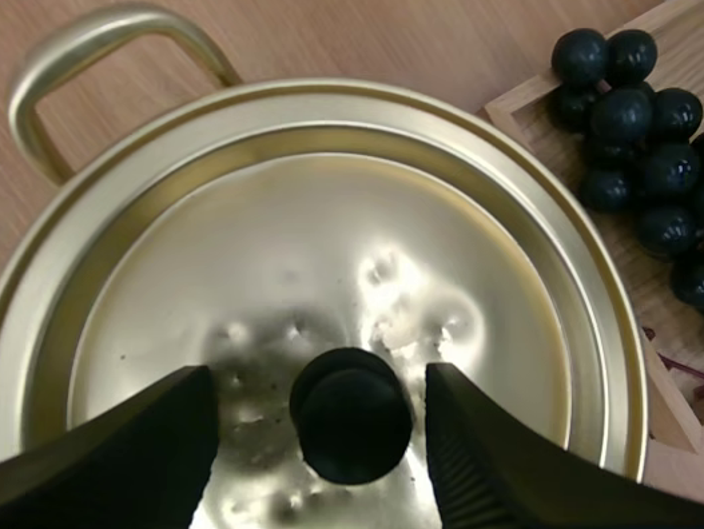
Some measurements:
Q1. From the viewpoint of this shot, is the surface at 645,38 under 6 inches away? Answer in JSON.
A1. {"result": false}

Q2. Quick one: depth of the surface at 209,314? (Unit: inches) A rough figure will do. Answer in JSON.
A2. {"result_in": 5}

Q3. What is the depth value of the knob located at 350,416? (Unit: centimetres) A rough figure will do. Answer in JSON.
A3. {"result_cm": 11}

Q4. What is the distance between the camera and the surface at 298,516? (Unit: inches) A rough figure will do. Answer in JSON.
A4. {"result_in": 5}

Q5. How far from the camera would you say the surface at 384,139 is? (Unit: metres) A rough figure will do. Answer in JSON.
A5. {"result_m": 0.14}

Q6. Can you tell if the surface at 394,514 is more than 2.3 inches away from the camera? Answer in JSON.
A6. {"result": true}

